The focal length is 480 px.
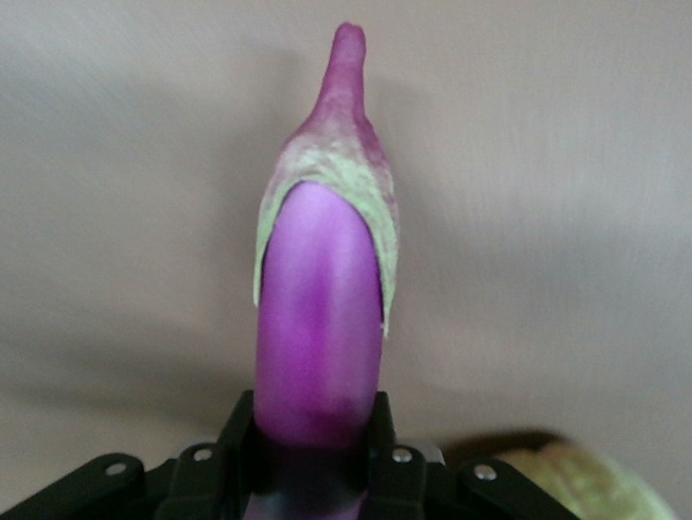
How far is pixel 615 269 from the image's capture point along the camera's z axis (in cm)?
17.1

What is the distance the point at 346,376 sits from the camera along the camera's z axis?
0.388 feet

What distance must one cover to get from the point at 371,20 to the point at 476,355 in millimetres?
121

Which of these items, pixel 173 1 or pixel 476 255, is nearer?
pixel 173 1

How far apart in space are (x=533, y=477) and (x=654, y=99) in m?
0.14

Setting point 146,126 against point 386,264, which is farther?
point 146,126

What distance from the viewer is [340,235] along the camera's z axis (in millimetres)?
109

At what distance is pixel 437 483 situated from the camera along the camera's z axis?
11.3 centimetres

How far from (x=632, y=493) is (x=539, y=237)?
0.292ft

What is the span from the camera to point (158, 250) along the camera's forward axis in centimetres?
16.0

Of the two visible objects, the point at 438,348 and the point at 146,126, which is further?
the point at 438,348

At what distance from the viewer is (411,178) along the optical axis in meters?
0.16

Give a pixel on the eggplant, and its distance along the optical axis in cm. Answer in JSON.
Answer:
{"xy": [318, 328], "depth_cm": 11.3}

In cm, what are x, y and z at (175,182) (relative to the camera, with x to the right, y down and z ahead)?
(-5.6, -2.5, 15.5)

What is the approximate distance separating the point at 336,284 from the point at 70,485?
0.07m

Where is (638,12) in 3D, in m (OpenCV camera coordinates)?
(0.095, -0.081, 0.153)

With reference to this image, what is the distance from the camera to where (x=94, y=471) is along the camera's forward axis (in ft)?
0.35

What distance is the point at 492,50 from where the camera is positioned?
15.3cm
